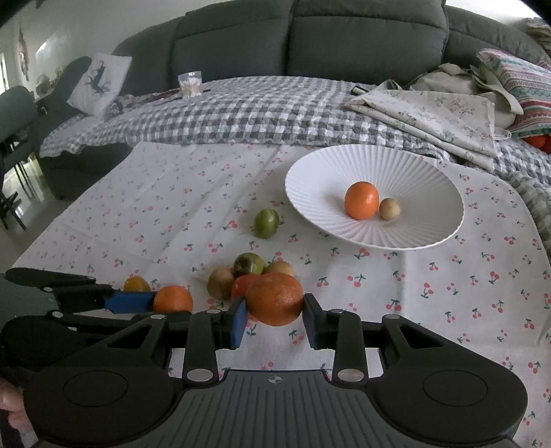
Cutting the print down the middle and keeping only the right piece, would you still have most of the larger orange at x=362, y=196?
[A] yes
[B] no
[A]
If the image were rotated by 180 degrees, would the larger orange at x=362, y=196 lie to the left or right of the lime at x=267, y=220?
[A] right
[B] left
[B]
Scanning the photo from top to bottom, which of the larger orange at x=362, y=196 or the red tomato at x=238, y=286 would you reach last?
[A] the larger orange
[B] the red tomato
[B]
